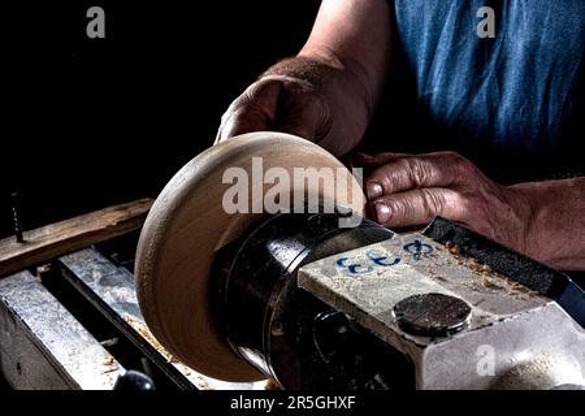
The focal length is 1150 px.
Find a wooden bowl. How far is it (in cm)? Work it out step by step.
Position in the image: (203, 235)
Edge pixels: (161, 342), (265, 131)
Size in pixels = √((265 - 161)² + (342 - 131)²) = 235 px
Physical size ≈ 20.0 cm
Depth = focal length · physical size / size in pixels = 1150 · 20.0 / 235 = 97.9 cm
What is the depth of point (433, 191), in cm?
112.6
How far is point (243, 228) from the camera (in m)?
0.983
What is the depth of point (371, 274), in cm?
87.6
